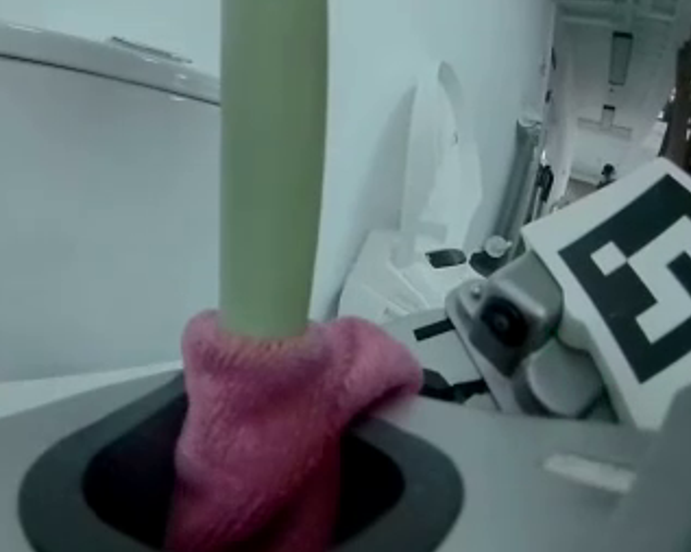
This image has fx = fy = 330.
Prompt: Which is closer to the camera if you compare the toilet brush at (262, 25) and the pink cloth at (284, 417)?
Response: The closer one is the toilet brush.

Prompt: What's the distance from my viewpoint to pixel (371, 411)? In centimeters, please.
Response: Somewhere near 9.4 cm.

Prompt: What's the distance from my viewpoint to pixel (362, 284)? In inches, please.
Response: I'd say 35.8 in.

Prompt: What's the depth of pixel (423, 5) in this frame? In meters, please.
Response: Its depth is about 0.790 m.

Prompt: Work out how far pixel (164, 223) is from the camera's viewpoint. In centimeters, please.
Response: It's about 26.7 cm away.

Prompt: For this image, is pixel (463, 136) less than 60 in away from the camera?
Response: Yes

